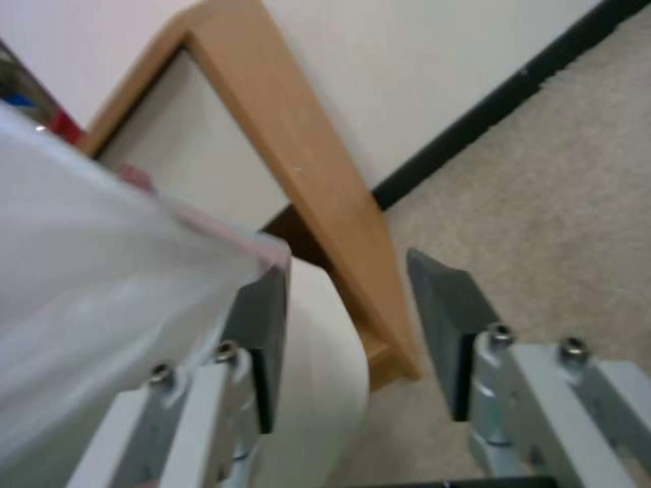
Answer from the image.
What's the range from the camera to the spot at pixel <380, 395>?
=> It's about 517 millimetres away.
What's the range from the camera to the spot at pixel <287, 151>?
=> It's about 394 millimetres away.
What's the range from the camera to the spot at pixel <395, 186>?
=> It's about 775 millimetres away.
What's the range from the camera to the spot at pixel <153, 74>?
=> It's about 298 millimetres away.
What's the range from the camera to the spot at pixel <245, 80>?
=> It's about 367 millimetres away.
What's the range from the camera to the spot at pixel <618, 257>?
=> It's about 396 millimetres away.
